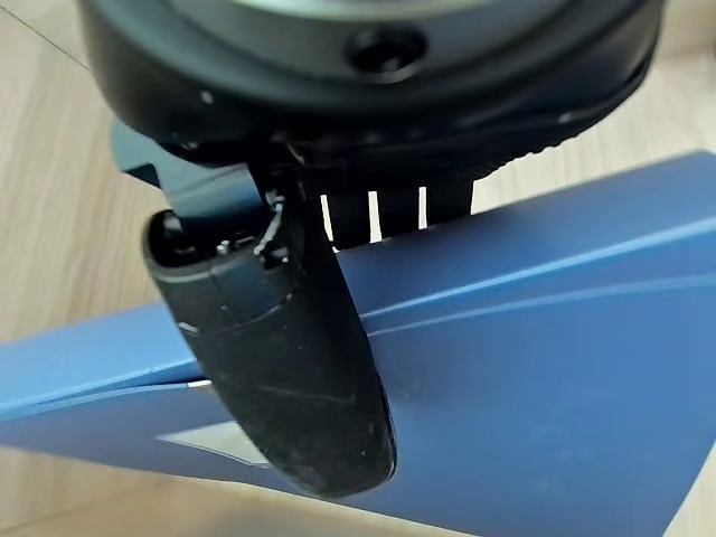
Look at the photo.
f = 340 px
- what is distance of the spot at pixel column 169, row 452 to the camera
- 12.6 cm.
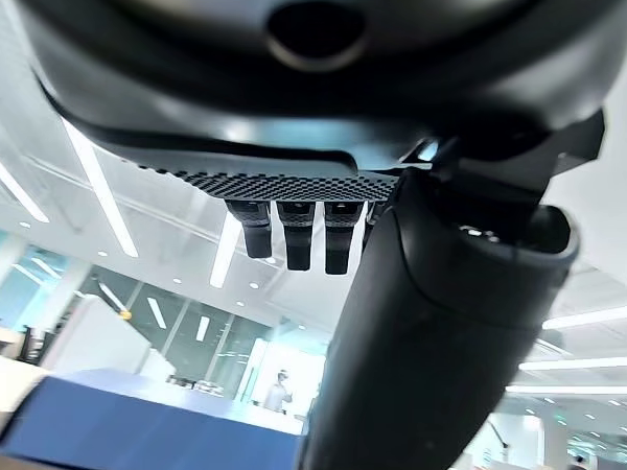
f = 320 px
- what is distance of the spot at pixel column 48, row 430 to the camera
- 14.8 cm.
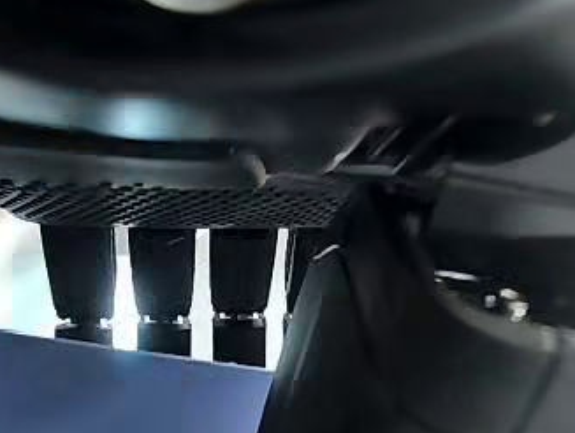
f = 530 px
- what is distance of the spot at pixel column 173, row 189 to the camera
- 7.6 cm.
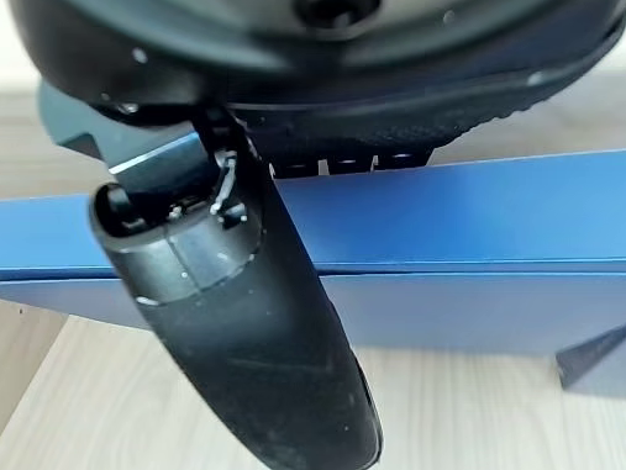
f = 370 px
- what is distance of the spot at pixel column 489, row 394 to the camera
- 26.8 cm.
